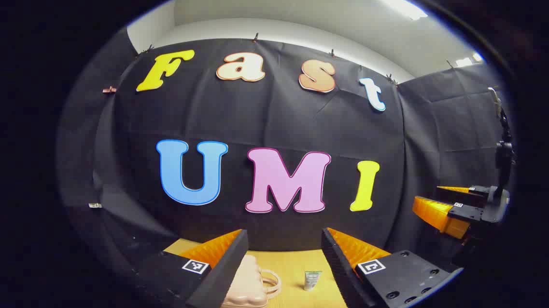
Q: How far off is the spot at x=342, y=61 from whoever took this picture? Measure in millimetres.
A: Estimated at 763 mm.
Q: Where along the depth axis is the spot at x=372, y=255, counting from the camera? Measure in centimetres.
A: It's about 7 cm away.
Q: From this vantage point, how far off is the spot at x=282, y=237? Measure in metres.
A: Roughly 0.64 m.
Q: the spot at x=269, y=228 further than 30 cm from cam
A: yes
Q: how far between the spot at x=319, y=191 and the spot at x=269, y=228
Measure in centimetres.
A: Around 30 cm, point to point.
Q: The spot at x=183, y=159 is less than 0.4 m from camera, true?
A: no
